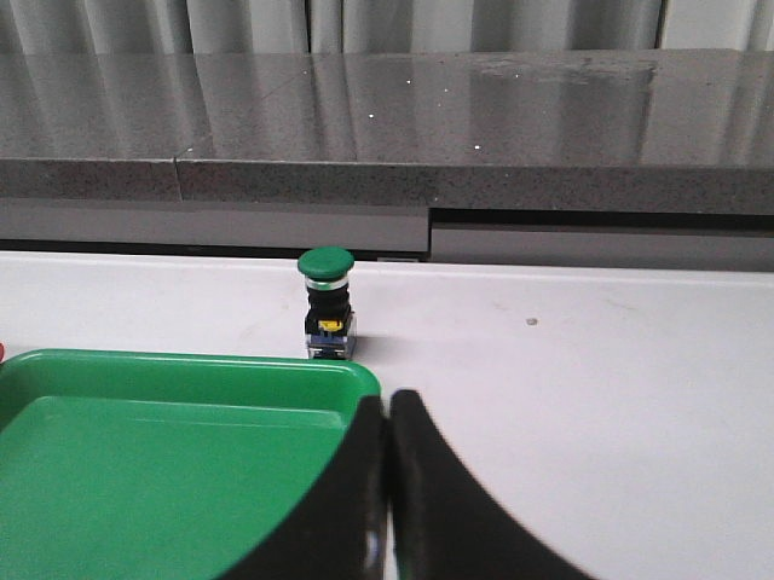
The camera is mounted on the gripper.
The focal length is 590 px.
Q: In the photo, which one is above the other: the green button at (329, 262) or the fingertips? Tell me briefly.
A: The green button at (329, 262) appears above the fingertips in the photo.
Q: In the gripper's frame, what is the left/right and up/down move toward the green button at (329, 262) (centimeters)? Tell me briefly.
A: Move the gripper 4.1 centimetres left and 5.9 centimetres down.
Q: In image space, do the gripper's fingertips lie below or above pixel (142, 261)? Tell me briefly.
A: The gripper's fingertips appear below pixel (142, 261) in the image.
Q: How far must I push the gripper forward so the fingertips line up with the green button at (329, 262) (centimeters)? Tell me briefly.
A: Around 27.2 centimetres to go.
